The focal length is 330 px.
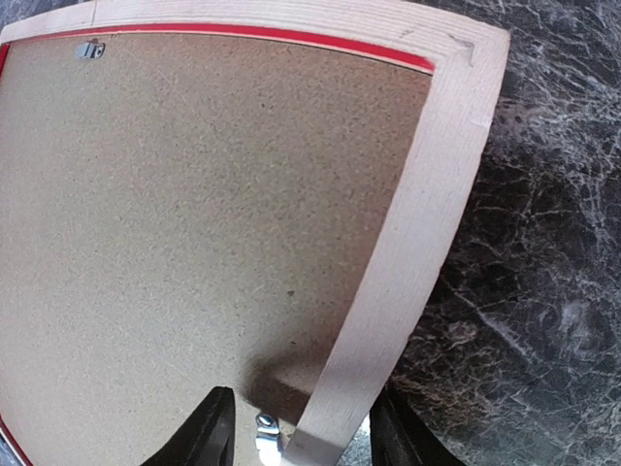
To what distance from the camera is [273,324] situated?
9.7cm

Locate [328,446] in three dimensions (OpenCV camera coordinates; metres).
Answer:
(0.008, 0.066, 0.088)

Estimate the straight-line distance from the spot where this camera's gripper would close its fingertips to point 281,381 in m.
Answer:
0.010

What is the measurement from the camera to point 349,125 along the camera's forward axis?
8.6cm

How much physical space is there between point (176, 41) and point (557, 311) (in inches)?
6.06

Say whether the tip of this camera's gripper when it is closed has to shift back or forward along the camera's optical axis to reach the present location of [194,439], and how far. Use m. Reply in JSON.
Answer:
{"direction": "back", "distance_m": 0.030}

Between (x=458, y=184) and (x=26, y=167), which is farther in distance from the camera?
(x=26, y=167)

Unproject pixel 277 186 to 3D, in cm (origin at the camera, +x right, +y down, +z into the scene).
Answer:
(-0.7, -1.3, 9.4)

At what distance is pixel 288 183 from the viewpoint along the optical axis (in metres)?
0.093

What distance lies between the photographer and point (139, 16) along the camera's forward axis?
98mm

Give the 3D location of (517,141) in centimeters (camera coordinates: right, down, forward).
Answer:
(6.0, -2.6, 7.7)

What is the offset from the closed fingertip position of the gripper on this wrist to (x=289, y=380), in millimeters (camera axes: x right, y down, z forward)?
(-4, -6, 3)

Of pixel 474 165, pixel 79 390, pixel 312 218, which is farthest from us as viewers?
pixel 79 390

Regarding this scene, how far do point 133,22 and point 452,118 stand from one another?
0.119m

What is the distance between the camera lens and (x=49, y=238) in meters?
0.134

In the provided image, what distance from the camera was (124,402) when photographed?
124 mm

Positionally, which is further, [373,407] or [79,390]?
[79,390]

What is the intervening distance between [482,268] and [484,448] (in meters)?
0.063

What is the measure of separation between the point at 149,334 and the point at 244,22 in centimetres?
11.3

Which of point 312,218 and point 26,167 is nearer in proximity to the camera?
point 312,218

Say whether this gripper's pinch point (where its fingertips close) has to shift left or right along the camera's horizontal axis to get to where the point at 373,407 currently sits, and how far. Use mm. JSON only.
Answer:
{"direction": "right", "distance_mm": 22}

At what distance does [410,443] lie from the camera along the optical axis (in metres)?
0.062

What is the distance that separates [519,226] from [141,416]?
0.163 metres

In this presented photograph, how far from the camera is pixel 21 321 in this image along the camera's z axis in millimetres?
157

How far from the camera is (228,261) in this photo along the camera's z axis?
100 millimetres

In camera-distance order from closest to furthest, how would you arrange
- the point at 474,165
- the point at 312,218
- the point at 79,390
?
the point at 474,165 → the point at 312,218 → the point at 79,390

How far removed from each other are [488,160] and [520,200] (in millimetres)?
14
